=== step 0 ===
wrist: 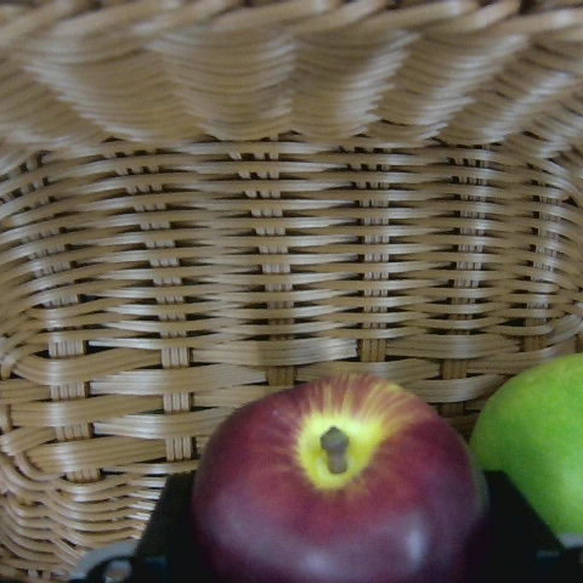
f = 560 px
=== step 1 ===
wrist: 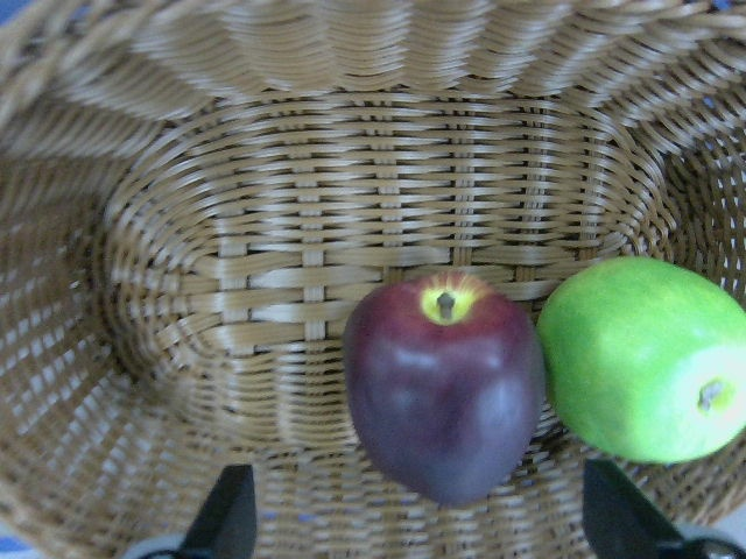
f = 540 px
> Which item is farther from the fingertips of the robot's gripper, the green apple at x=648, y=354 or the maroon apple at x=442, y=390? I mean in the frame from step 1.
the green apple
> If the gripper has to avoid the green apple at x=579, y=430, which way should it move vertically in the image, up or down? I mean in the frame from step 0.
down
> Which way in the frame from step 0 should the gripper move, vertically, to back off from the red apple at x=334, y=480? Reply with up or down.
down
